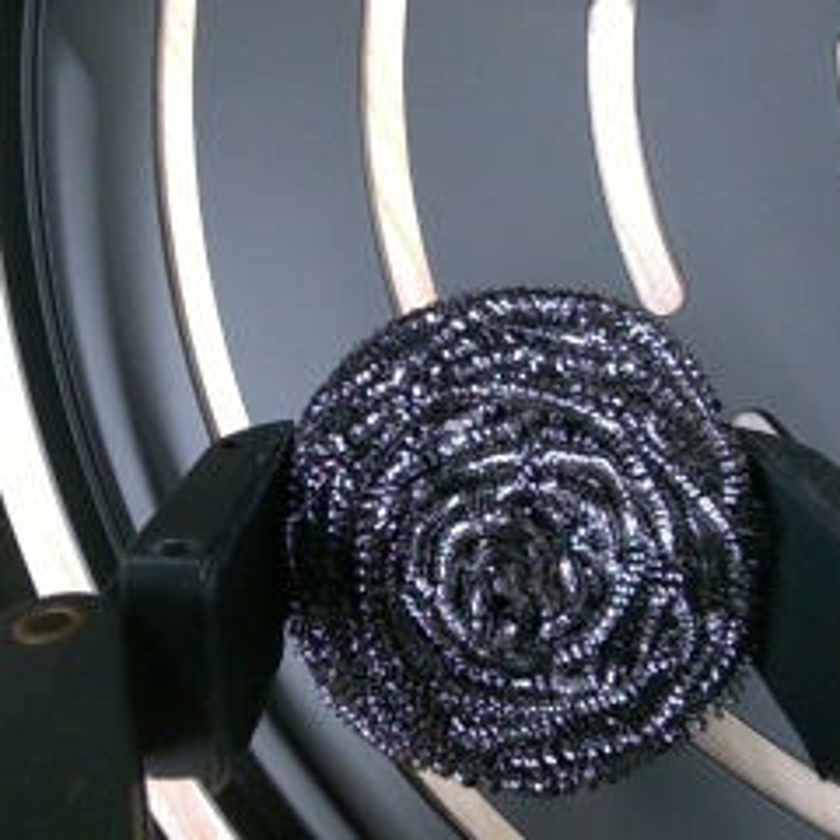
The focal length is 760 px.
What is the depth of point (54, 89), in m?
0.146
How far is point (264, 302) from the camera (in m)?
0.142
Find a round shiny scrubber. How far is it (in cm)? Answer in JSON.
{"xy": [526, 558], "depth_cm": 6.8}
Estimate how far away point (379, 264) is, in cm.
13.9
